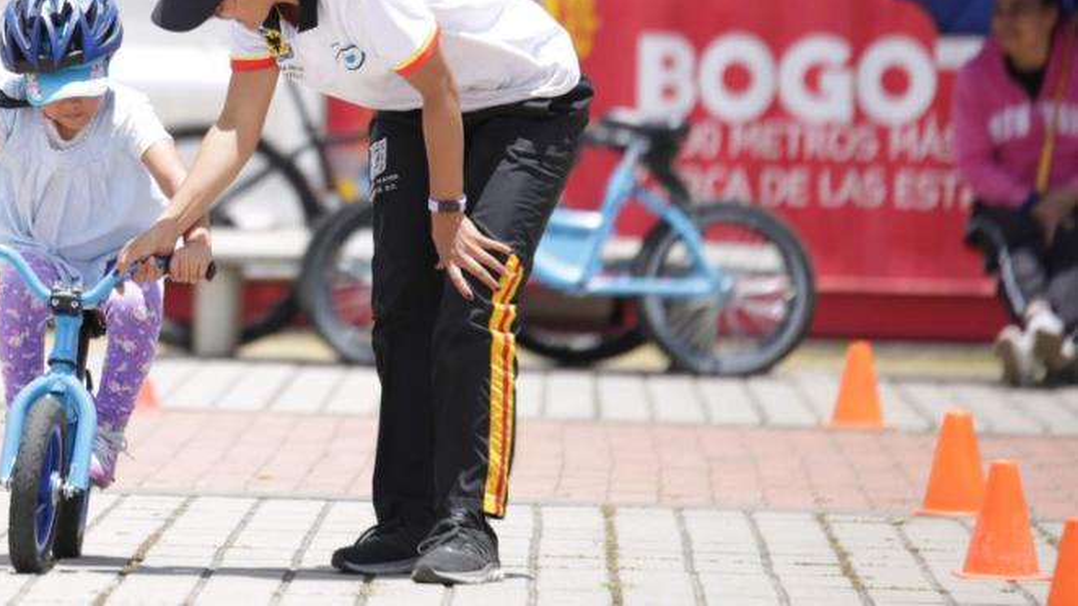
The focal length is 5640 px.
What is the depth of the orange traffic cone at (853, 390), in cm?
1918.7
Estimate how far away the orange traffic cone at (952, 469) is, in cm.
1492.2
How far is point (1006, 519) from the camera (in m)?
12.83
